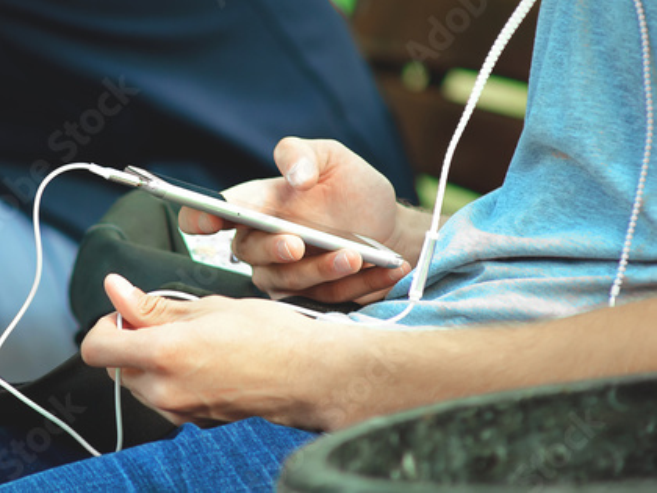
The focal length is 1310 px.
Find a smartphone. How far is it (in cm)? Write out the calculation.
Position in the image: (254, 216)
Endpoints: (116, 172), (401, 263)
Apparent size = √((401 − 116)² + (263 − 172)²) = 299 px
Physical size ≈ 14.0 cm
Distance = focal length × physical size ÷ apparent size = 1310 × 14.0 ÷ 299 = 61.3 cm
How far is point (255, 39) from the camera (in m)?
0.890
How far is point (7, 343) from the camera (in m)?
0.827
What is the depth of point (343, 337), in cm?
56.5
